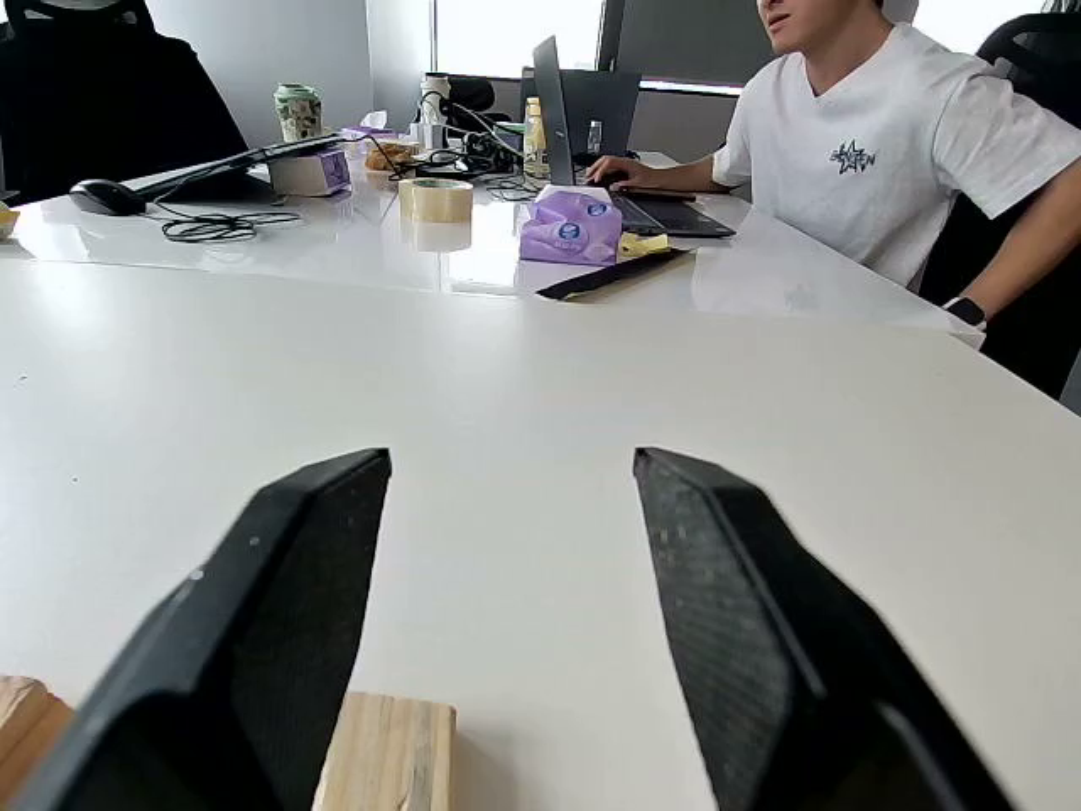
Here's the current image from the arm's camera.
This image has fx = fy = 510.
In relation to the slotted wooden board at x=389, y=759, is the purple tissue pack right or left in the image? Right
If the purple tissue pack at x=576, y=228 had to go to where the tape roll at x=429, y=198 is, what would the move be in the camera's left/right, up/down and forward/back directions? Left by 7.7 inches, up by 4.0 inches, forward by 5.8 inches
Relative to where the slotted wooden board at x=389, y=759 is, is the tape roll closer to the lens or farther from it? Farther
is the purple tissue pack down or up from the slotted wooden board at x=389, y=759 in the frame Up
